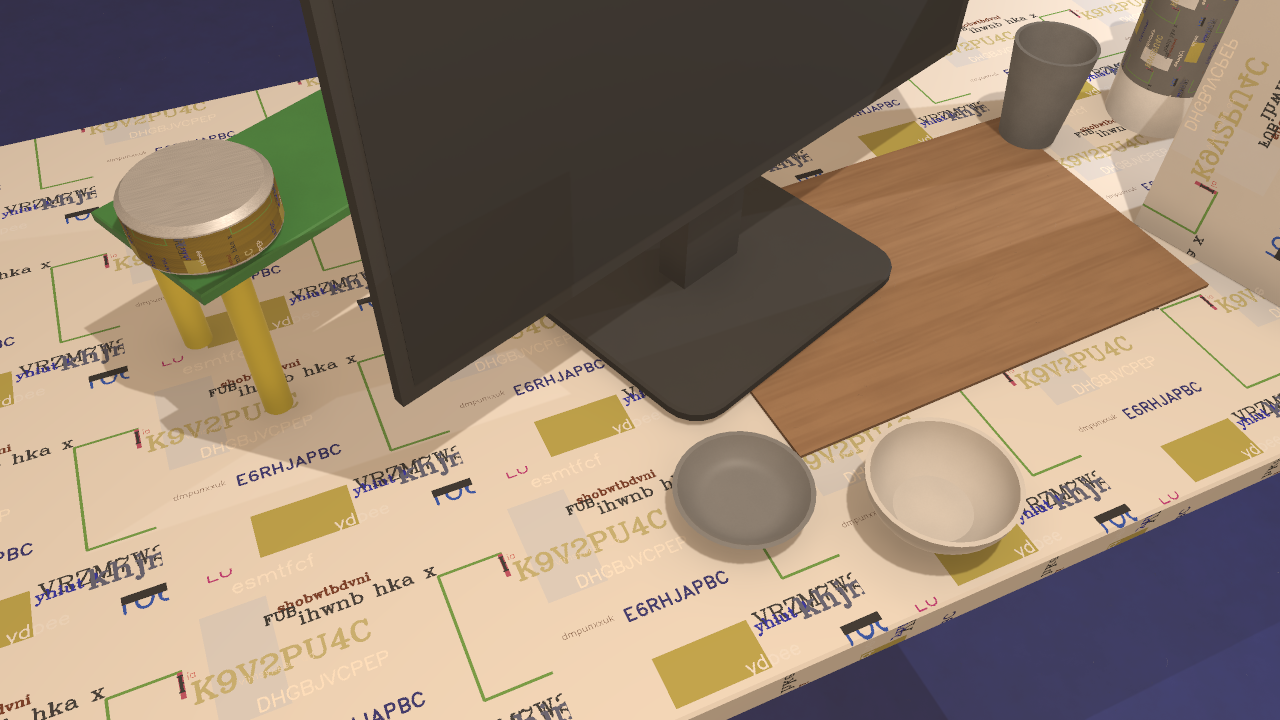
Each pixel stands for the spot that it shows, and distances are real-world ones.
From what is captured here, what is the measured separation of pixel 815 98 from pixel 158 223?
0.411 meters

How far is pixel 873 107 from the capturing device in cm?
91.5

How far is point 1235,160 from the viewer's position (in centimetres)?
73.1

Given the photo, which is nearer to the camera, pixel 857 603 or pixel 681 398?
pixel 857 603

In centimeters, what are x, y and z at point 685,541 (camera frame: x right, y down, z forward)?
(2.7, 10.6, 61.8)

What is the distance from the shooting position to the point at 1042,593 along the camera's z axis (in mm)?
1388

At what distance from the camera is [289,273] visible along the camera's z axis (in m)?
0.763

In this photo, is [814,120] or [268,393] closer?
[268,393]

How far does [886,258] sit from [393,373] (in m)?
0.383

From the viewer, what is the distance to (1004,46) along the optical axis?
0.985 m

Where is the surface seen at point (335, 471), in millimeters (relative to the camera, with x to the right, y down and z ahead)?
(-186, 68, 646)

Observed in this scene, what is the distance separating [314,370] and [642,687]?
30.8 centimetres

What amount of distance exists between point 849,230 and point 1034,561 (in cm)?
28.4

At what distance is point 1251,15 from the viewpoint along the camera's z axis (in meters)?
0.677

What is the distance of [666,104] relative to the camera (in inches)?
23.18

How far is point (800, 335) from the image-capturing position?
0.713m

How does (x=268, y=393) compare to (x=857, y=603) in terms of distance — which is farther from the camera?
(x=268, y=393)
